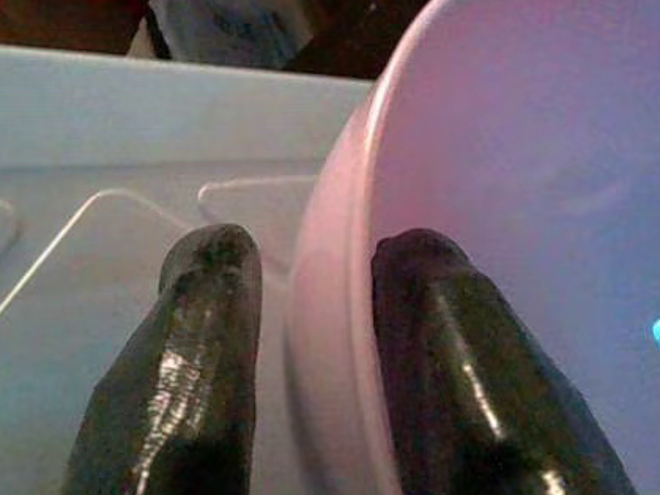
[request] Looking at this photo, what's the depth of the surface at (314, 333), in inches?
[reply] approximately 3.3 inches
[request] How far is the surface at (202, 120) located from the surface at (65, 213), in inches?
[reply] approximately 1.6 inches
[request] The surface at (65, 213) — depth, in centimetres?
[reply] approximately 10.9 centimetres
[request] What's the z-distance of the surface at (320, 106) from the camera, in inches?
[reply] approximately 6.4 inches
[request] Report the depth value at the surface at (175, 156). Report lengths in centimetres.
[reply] approximately 13.2 centimetres
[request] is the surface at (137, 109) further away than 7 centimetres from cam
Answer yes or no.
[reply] yes
